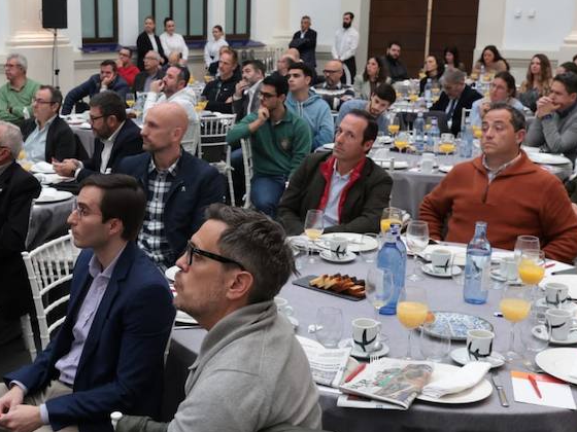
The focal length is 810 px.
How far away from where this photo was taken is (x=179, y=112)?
3.88m

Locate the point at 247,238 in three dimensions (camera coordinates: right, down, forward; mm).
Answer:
(-97, 51, 1860)

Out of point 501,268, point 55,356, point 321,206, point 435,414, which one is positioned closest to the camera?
point 435,414

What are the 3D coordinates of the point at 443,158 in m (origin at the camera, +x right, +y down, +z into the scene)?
(1.07, -0.40, 5.91)

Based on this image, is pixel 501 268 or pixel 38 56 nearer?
pixel 501 268

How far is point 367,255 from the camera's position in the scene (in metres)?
3.42

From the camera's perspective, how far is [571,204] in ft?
12.4

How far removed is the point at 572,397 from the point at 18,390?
5.49 feet

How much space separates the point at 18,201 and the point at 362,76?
11290 mm

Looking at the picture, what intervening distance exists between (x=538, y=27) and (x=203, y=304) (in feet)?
37.6

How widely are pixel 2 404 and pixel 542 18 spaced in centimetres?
1131

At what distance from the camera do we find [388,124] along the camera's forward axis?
6.96 metres

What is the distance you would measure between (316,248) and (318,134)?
10.8ft

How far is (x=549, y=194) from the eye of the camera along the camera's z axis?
12.3 ft

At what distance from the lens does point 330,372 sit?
2.30m

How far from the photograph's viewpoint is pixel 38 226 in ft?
13.9

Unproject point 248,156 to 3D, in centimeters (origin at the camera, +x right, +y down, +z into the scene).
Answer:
(-33, -48, 653)

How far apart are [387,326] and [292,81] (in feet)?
14.9

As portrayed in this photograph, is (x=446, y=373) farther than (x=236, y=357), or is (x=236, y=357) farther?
(x=446, y=373)

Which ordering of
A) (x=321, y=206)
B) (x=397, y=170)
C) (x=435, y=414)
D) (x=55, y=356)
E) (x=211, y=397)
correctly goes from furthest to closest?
(x=397, y=170) → (x=321, y=206) → (x=55, y=356) → (x=435, y=414) → (x=211, y=397)

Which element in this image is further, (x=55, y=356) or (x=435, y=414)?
(x=55, y=356)

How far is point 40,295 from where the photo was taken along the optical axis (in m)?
2.94

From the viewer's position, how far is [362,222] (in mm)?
3941
